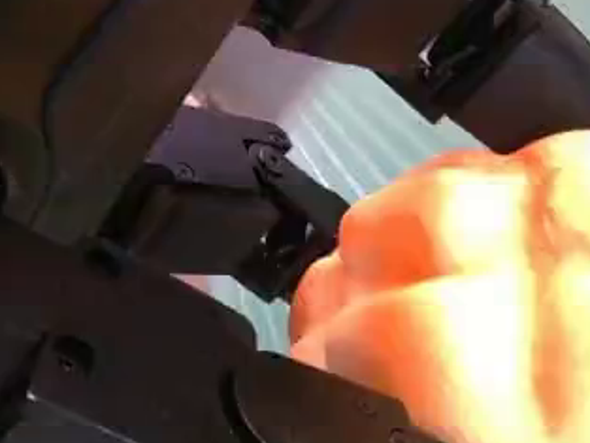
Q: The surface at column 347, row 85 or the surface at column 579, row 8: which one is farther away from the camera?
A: The surface at column 347, row 85.
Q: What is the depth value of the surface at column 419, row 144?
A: 28.6 cm.
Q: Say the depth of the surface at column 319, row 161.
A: 35.6 cm.
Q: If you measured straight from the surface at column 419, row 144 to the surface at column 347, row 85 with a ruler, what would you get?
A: 11.0 cm.
